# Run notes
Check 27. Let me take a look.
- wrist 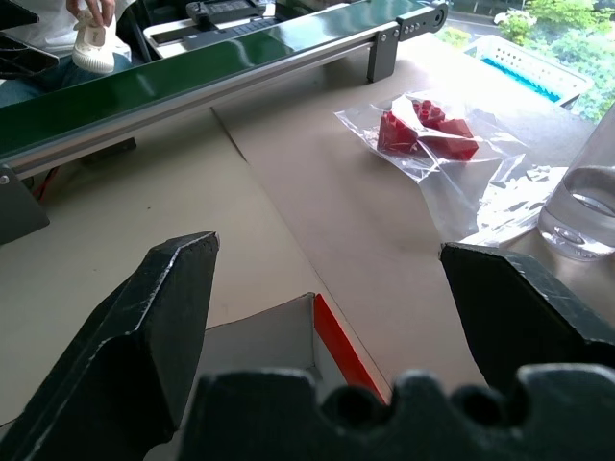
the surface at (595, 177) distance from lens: 9.7 inches
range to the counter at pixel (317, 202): 13.6 inches
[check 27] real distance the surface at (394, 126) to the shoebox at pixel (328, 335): 10.1 inches
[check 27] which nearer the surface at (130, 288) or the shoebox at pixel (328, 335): The surface at (130, 288)
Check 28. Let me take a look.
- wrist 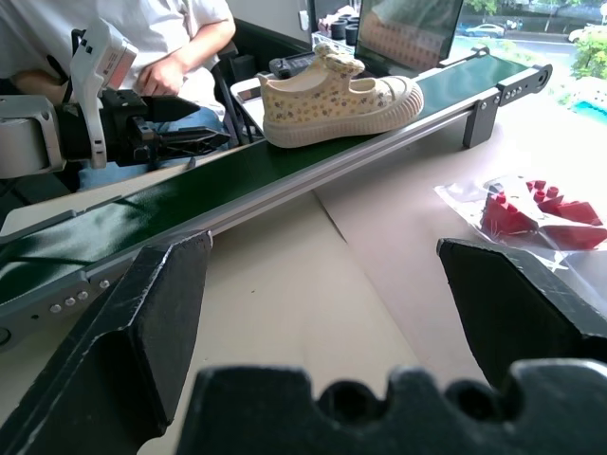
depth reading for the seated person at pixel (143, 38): 35.8 inches
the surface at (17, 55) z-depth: 32.3 inches
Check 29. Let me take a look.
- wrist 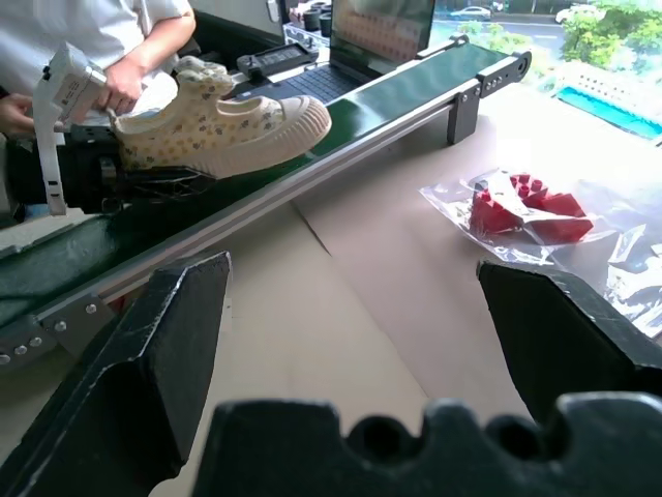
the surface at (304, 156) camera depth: 15.7 inches
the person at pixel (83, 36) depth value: 31.1 inches
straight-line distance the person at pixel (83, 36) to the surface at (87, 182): 26.0 inches
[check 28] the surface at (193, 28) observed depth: 40.0 inches
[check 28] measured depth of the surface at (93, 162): 12.6 inches
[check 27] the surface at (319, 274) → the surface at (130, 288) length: 8.9 inches
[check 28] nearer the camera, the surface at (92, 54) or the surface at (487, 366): The surface at (487, 366)
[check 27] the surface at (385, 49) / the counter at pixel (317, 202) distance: 10.8 inches
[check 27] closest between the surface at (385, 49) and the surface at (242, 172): The surface at (242, 172)
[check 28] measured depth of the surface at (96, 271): 11.8 inches
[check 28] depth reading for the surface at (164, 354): 2.6 inches
